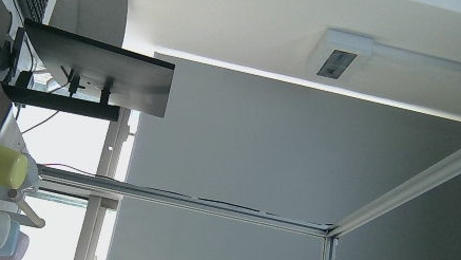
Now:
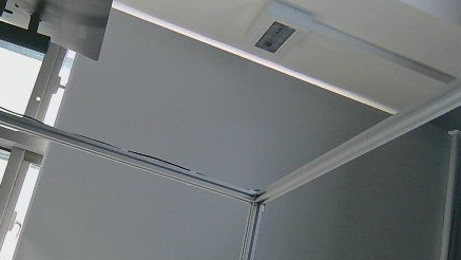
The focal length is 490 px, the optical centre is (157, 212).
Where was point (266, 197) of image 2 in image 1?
[339, 231]
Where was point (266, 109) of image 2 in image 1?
[334, 135]
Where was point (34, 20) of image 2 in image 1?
[105, 94]
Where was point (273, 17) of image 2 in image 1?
[332, 45]
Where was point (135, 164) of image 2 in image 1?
[206, 210]
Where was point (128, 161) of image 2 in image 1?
[198, 208]
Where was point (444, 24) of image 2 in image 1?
out of view
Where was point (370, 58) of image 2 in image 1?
[441, 74]
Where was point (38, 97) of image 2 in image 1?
[110, 147]
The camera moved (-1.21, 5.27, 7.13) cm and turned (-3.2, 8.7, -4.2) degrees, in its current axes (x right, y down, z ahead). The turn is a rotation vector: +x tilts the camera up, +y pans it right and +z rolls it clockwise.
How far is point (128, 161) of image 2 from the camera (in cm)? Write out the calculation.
Match in image 1: (198, 208)
Lens distortion: small
Without the rotation = (198, 208) rotated by (3.2, -8.7, 4.2) degrees = (125, 181)
Shift in y = 181 - 161 = 20 px
Pixels from centre = 181 - 212 = -31 px
Depth = (focal length · move down - pixels from centre · move ahead) / shift = (490 · 5.27 - (-31) · 7.13) / 20 = (2582.3 - (-221.03)) / 20 = 2803.33 / 20 = 140.2 cm
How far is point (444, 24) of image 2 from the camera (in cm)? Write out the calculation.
Match in image 1: out of view, so can't triangulate
Depth by eye ≈ 231.5 cm
